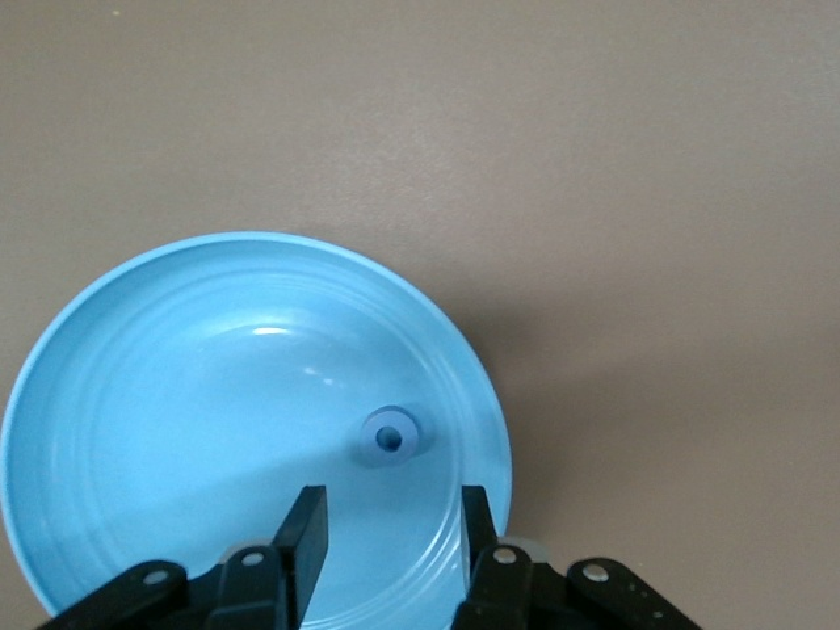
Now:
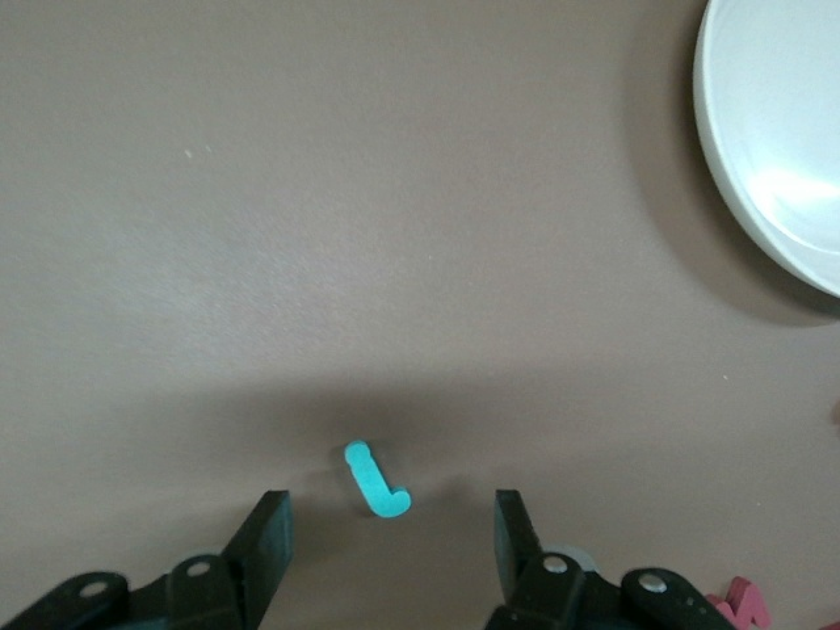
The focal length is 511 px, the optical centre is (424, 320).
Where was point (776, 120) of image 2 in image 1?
out of view
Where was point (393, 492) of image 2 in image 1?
out of view
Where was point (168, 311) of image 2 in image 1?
out of view
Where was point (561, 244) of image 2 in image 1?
out of view
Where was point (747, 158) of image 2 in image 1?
out of view
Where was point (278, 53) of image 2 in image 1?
out of view
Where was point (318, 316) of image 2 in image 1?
out of view
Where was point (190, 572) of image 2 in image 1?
on the gripper
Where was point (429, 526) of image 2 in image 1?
out of view
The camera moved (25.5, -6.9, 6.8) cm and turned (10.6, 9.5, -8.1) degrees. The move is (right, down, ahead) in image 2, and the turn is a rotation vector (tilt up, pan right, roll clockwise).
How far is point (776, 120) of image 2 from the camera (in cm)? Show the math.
Same point in image 1: out of view, so can't triangulate
Estimated depth ~ 24.0 cm
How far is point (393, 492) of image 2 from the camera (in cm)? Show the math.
Same point in image 1: out of view, so can't triangulate
Estimated depth ~ 20.0 cm
